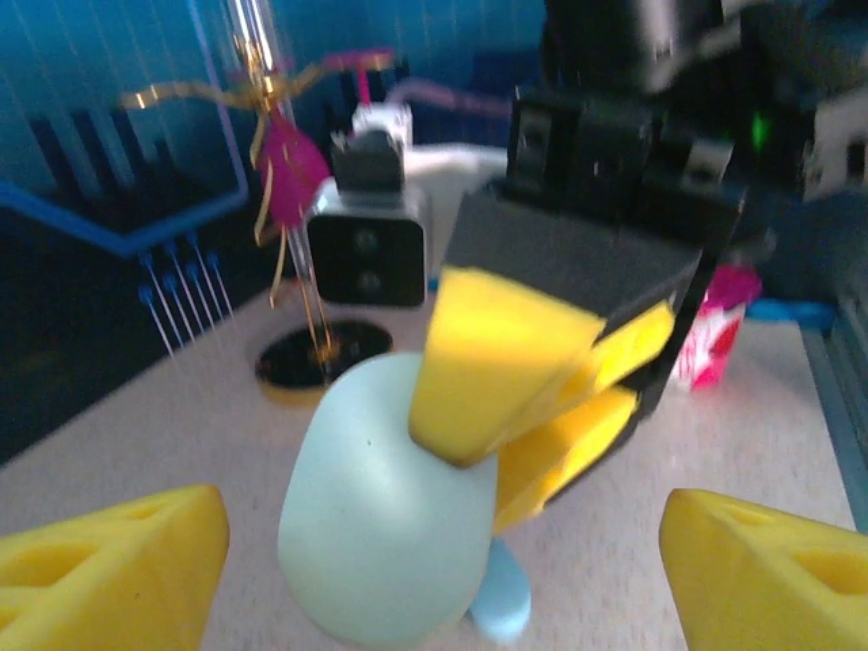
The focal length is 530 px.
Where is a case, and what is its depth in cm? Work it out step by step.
Position in the image: (387, 502)
Endpoints: (293, 469), (491, 532)
Apparent size = √((491 - 293)² + (532 - 469)²) = 208 px
Physical size ≈ 4.0 cm
Depth = focal length × physical size / apparent size = 530 × 4.0 / 208 = 10.2 cm
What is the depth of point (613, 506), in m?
0.383
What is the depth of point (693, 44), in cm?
17.2
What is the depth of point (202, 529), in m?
0.085
